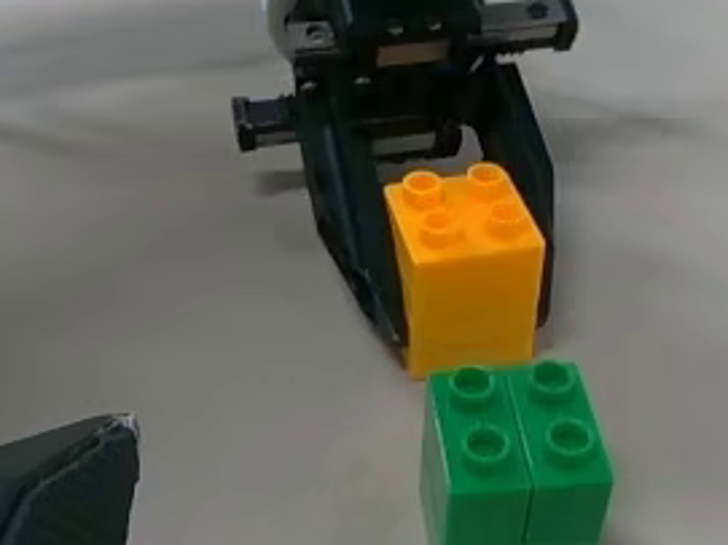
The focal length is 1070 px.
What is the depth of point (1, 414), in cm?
24.3
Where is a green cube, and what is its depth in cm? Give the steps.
Location: (560, 433)
Edge pixels: (549, 360), (573, 544)
Apparent size = √((573 - 549)² + (544 - 360)²) = 186 px
Actual size ≈ 3.4 cm
Distance = focal length × actual size / apparent size = 1070 × 3.4 / 186 = 19.6 cm
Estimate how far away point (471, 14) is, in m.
0.269
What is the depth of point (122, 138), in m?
0.325
